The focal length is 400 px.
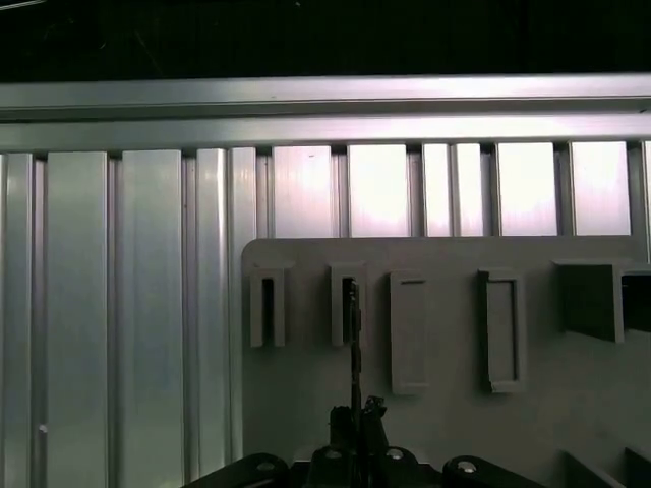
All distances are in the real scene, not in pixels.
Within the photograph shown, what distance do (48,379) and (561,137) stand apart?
11.77 inches

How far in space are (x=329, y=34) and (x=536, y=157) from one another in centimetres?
94.1

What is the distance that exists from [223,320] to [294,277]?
0.144 ft

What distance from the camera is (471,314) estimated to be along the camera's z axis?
203mm

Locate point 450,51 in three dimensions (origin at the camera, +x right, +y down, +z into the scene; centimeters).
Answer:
(31.7, -50.1, 101.6)

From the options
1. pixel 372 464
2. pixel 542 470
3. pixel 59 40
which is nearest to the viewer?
pixel 372 464

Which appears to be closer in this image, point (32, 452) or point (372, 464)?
point (372, 464)

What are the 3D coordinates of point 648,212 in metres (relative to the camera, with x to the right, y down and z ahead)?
(0.173, -0.019, 0.213)

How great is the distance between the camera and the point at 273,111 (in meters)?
0.22

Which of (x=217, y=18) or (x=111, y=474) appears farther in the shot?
(x=217, y=18)

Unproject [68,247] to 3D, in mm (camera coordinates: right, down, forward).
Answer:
(-134, 0, 208)

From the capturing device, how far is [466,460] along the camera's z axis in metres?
0.11

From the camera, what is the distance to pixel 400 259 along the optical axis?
0.20 m

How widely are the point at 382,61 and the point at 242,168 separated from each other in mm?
929

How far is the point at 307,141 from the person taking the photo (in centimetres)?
21.2

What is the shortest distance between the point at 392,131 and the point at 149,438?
204mm

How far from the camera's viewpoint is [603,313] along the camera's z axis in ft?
0.57

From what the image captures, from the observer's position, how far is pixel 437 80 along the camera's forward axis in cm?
21.3

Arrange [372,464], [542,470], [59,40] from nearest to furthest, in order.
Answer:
[372,464] → [542,470] → [59,40]

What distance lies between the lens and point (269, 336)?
193 millimetres

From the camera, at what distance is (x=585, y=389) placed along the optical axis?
20.4cm

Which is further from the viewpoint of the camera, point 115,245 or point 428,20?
point 428,20

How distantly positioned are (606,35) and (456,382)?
4.143 ft
